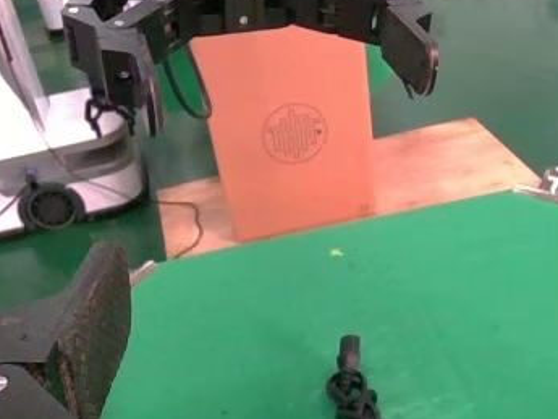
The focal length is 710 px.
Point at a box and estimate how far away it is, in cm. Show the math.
Pixel: (287, 84)
Endpoints: (212, 142), (369, 110)
Span in pixels = √((369 - 212)² + (142 - 110)²) = 160 px
Actual span ≈ 37.6 cm
Distance from the camera = focal length × actual span / span in pixels = 710 × 37.6 / 160 = 166.8 cm
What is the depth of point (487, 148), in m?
2.029
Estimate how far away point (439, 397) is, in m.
0.660
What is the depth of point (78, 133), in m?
2.073
